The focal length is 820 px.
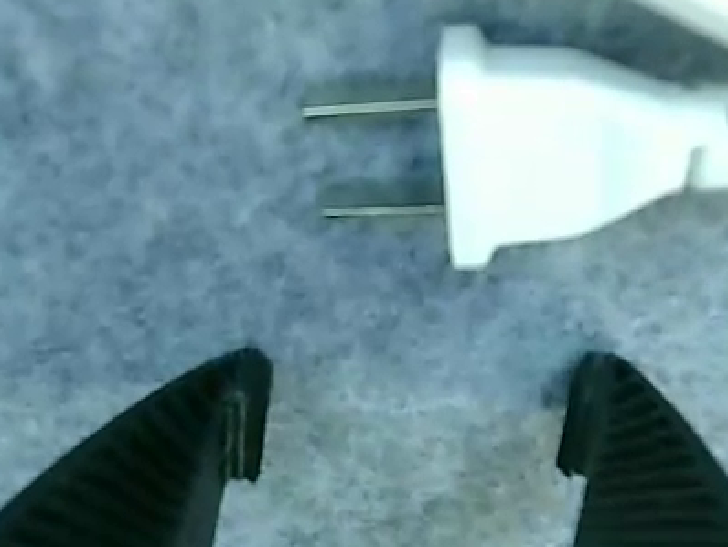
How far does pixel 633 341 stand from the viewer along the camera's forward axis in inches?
4.93

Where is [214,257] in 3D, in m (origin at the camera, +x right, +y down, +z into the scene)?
(-0.020, -0.002, 0.112)

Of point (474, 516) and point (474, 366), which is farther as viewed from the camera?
point (474, 516)

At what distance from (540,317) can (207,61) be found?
0.197ft

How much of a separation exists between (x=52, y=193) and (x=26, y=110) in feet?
0.038

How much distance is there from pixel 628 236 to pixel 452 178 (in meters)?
0.035

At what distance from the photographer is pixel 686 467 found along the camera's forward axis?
100mm

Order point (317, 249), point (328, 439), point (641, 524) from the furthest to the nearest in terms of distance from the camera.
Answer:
point (328, 439), point (317, 249), point (641, 524)

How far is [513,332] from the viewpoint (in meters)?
0.123

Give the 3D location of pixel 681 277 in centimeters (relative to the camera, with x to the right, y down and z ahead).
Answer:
(4.4, 0.0, 11.9)

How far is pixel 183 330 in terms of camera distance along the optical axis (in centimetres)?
11.9

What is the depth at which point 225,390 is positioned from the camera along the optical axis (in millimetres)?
108

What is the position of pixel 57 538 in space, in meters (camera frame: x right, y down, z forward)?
(-0.032, 0.027, 0.086)

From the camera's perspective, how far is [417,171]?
0.106 meters

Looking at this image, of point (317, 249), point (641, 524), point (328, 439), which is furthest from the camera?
point (328, 439)

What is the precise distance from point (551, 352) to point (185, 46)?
0.229 feet

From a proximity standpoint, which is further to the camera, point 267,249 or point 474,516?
point 474,516

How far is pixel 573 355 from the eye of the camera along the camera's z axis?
4.98 inches

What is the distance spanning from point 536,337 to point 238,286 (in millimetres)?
45

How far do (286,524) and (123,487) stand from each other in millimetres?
57

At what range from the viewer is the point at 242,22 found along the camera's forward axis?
3.64 inches

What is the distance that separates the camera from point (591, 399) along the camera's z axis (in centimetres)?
11.1

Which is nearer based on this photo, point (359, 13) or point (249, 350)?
point (359, 13)
